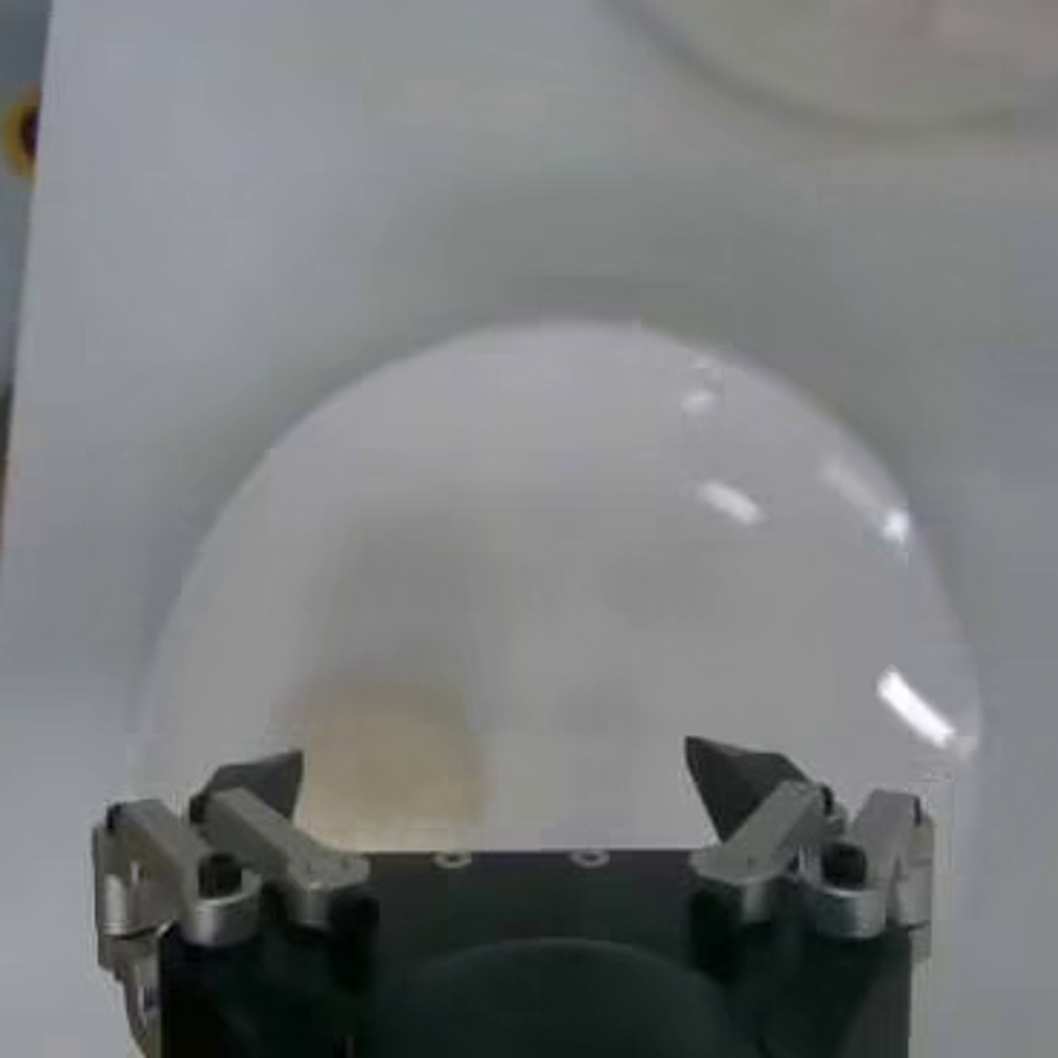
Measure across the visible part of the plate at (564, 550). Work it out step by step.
Real size ≈ 29.1 cm
Opposite edges: (183, 590), (939, 581)
Size in pixels = √((939 - 183)² + (590 - 581)²) = 756 px
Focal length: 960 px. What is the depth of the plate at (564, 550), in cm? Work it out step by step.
Distance = focal length · real size / size in pixels = 960 · 29.1 / 756 = 37.0 cm
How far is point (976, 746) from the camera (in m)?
0.39
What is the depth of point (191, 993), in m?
0.13
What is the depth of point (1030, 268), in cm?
40.6
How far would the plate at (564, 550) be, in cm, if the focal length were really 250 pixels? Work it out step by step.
Distance = focal length · real size / size in pixels = 250 · 29.1 / 756 = 9.6 cm
